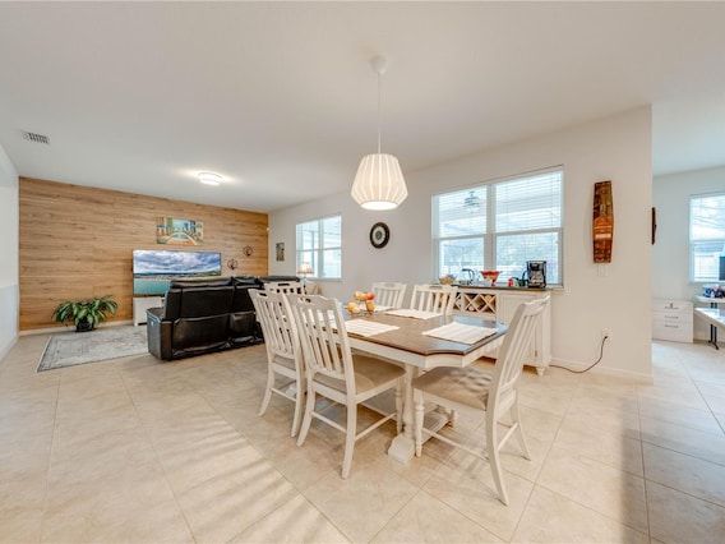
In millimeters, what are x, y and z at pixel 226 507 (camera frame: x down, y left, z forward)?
(1108, 634, 1444)

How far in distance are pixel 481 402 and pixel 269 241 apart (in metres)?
7.39

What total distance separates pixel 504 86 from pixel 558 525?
2.88 meters

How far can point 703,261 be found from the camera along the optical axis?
409 cm

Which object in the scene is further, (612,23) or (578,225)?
(578,225)

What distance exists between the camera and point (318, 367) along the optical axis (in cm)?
182

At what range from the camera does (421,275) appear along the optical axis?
14.4 feet

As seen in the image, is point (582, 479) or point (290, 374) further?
point (290, 374)

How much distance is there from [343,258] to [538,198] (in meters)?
3.47

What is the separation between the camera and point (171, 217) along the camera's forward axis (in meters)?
6.61

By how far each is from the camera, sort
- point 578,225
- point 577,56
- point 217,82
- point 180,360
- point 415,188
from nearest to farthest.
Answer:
point 577,56, point 217,82, point 578,225, point 180,360, point 415,188

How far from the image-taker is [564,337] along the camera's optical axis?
123 inches

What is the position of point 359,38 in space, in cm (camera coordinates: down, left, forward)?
(-153, 1, 196)

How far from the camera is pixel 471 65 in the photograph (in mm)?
2161

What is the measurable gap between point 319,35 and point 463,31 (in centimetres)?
92

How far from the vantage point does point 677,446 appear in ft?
5.75

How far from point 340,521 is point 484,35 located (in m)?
2.83

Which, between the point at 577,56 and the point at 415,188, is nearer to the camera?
the point at 577,56

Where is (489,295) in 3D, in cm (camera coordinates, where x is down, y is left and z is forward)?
(27, -146, 332)

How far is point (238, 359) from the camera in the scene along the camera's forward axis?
144 inches

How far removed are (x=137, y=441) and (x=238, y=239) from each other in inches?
241

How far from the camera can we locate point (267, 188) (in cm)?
565

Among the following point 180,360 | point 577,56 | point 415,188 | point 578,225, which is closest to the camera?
point 577,56
